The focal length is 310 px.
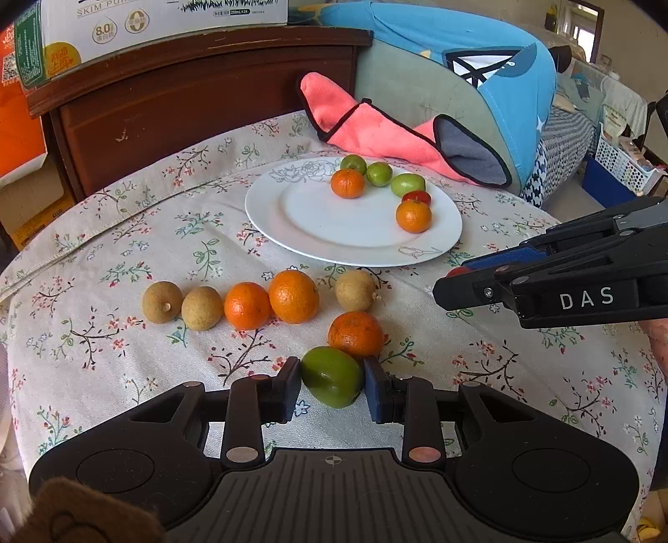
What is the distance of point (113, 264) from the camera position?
0.756ft

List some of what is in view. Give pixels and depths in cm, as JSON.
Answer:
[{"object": "green fruit", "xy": [332, 382], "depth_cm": 13.7}, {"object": "tabletop", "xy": [125, 234], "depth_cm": 26.2}, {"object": "white plate", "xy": [317, 225], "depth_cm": 26.6}, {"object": "orange", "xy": [355, 334], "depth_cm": 16.7}, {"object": "pink mitt", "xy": [375, 129], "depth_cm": 41.0}]

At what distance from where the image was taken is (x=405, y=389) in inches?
4.10

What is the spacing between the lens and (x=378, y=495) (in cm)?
4.9

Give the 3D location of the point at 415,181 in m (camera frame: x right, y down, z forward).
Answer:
(0.081, -0.108, 0.296)

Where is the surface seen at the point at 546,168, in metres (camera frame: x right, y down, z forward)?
(0.353, -0.201, 0.405)

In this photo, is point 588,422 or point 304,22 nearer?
point 588,422

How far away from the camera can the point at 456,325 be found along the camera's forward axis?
20.2 centimetres

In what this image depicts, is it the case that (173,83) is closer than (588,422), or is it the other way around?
(588,422)

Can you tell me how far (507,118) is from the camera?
322 mm

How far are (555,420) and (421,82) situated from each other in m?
0.48

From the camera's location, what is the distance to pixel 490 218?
311 millimetres

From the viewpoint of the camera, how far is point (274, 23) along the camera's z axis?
0.33 metres

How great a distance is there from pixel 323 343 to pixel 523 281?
0.12 m

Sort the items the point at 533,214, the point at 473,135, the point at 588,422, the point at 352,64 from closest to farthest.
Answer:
the point at 588,422 < the point at 533,214 < the point at 473,135 < the point at 352,64

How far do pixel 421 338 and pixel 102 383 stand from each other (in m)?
0.21

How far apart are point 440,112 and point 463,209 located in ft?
0.62

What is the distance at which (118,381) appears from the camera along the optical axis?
0.526ft
